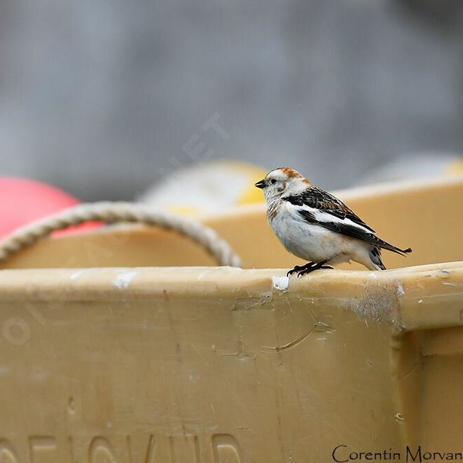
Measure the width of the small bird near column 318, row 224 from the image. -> 6.8 cm
